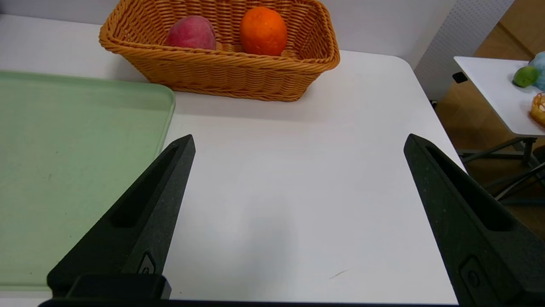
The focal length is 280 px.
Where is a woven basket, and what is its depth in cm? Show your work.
Position in the image: (224, 71)
Edge pixels: (108, 50), (338, 50)
Apparent size = 338 - 108 = 230 px
Physical size ≈ 27.6 cm
Depth = focal length × physical size / apparent size = 280 × 27.6 / 230 = 33.6 cm
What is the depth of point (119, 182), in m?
0.30
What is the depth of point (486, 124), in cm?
169.8
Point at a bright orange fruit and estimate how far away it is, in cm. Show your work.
Position in the image: (264, 30)
Edge pixels: (240, 29), (287, 32)
Apparent size = √((287 - 240)² + (32 - 29)²) = 47 px
Physical size ≈ 7.0 cm
Depth = focal length × physical size / apparent size = 280 × 7.0 / 47 = 41.7 cm
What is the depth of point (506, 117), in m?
0.88
